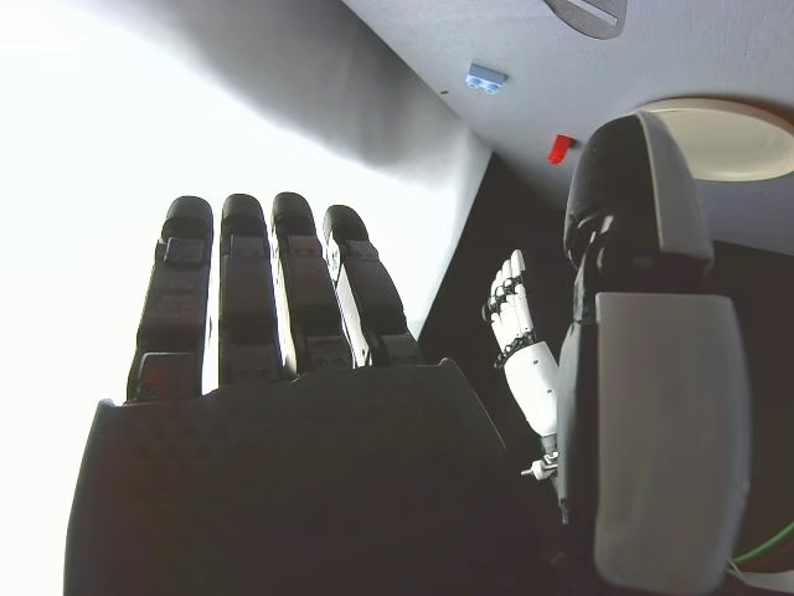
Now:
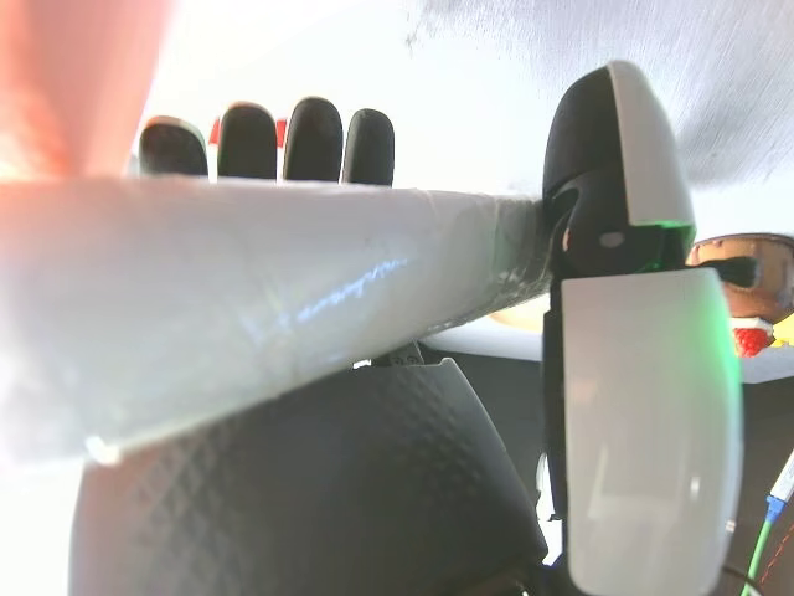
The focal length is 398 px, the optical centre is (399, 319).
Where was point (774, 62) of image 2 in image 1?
out of view
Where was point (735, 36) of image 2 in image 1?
out of view
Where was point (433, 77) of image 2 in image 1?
out of view
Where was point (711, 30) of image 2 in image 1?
out of view
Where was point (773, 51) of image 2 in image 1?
out of view
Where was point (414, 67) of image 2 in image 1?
out of view
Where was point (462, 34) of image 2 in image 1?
out of view
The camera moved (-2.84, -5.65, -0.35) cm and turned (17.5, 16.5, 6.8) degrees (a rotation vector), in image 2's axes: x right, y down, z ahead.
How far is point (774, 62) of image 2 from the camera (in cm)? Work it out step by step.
Same point in image 1: out of view, so can't triangulate
Depth ≈ 11.2 cm
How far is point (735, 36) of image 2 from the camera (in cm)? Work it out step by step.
Same point in image 1: out of view, so can't triangulate
Depth ≈ 10.8 cm
